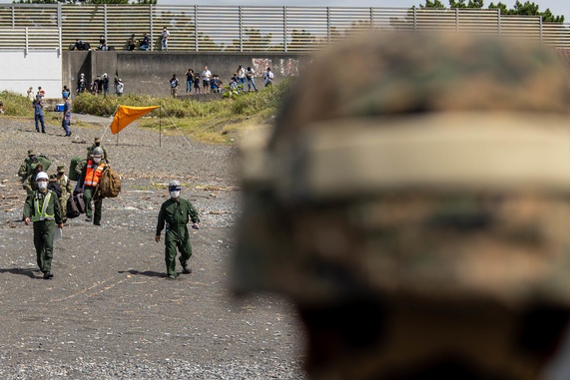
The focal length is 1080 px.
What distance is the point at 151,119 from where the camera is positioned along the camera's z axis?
171 feet

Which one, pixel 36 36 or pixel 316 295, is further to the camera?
pixel 36 36

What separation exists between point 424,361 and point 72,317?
49.4 ft

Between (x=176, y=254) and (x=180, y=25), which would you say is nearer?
(x=176, y=254)

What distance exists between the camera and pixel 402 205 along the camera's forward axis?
1.02 m

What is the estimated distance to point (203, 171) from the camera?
34159 millimetres

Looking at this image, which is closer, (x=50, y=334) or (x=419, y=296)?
(x=419, y=296)

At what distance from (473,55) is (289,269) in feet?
0.94

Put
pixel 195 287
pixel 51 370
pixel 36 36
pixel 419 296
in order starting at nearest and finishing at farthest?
pixel 419 296 → pixel 51 370 → pixel 195 287 → pixel 36 36

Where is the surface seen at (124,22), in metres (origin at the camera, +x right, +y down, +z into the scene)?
(-9.73, -10.14, 65.70)

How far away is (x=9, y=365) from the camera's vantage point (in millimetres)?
12911

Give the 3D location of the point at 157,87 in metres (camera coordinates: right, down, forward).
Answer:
(-7.25, -5.82, 61.45)

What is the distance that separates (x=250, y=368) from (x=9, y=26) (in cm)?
5242

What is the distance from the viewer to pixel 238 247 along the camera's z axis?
1.16m

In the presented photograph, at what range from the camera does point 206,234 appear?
2190cm

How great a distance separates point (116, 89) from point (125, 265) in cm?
4089

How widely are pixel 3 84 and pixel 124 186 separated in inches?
1204

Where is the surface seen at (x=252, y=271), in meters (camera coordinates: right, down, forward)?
(-0.03, 0.09, 1.13)

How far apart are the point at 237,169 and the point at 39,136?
42.8m

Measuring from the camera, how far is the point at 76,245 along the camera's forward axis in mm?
20200

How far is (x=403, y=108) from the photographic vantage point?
1.06m

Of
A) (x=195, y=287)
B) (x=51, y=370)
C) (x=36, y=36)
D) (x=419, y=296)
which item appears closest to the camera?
(x=419, y=296)

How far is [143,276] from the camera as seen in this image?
60.3ft
